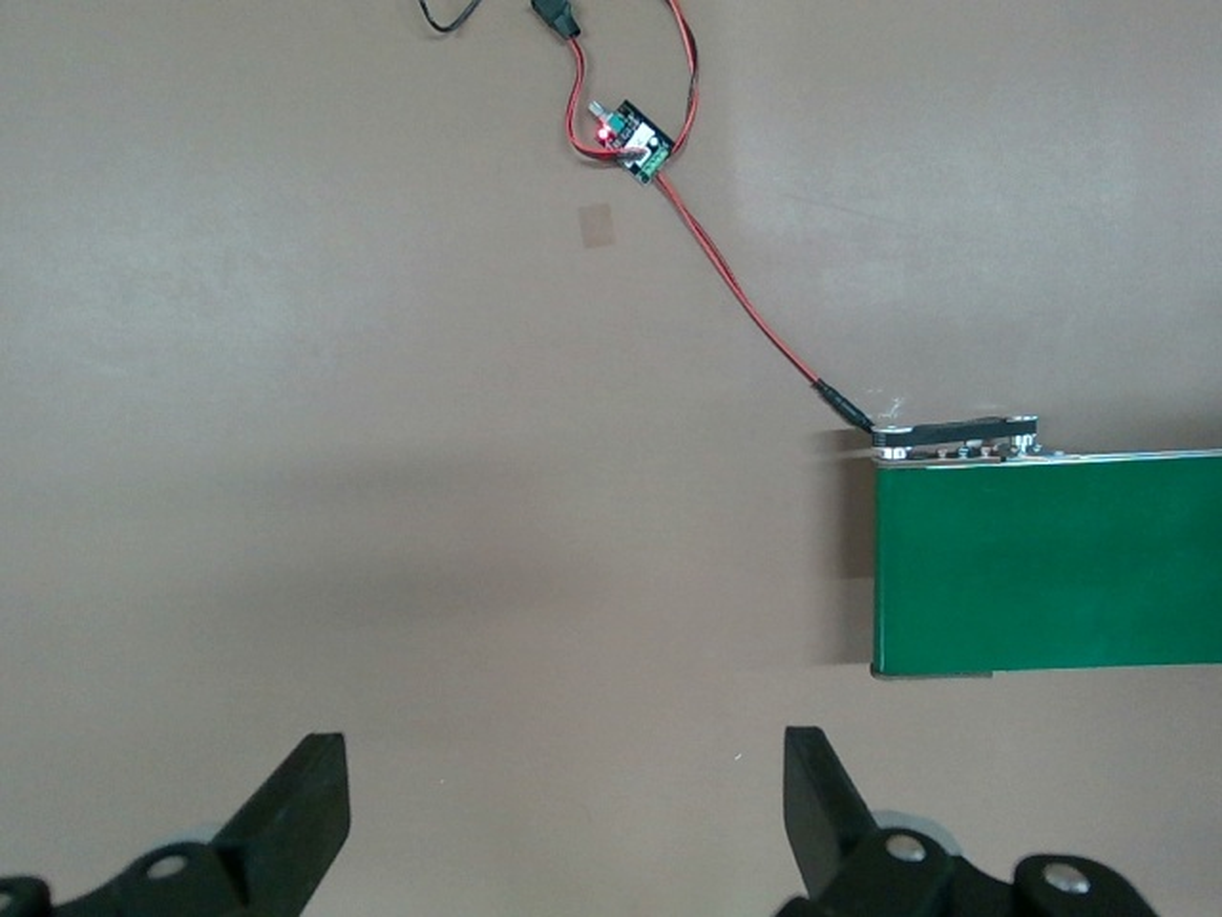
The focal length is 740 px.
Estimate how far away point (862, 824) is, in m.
0.115
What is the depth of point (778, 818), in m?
0.619
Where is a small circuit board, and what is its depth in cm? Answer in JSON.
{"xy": [625, 128], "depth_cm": 52.3}
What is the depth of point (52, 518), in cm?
59.9
